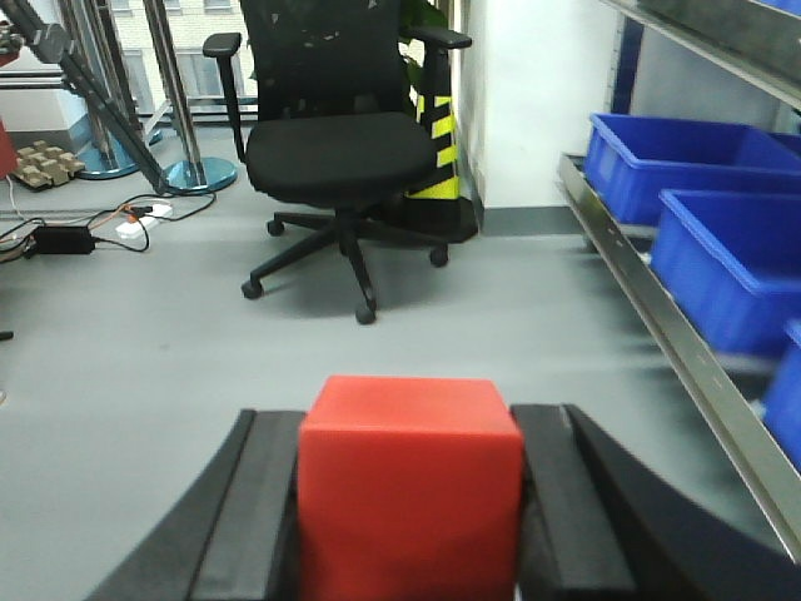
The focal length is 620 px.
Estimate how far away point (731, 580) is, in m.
0.063
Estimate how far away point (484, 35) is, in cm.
188.1
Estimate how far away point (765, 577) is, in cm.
6.3
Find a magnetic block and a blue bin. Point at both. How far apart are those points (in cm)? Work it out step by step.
Magnetic block: at (409, 462), depth ≈ 8.7 cm
Blue bin: at (739, 276), depth ≈ 101.0 cm
Offset across the image ≈ 54.7 cm
Depth offset = 101.0 - 8.7 = 92.3 cm
Straight-line distance = sqrt(offset across the image^2 + depth offset^2) = sqrt(54.7^2 + 92.3^2) = 107.3 cm
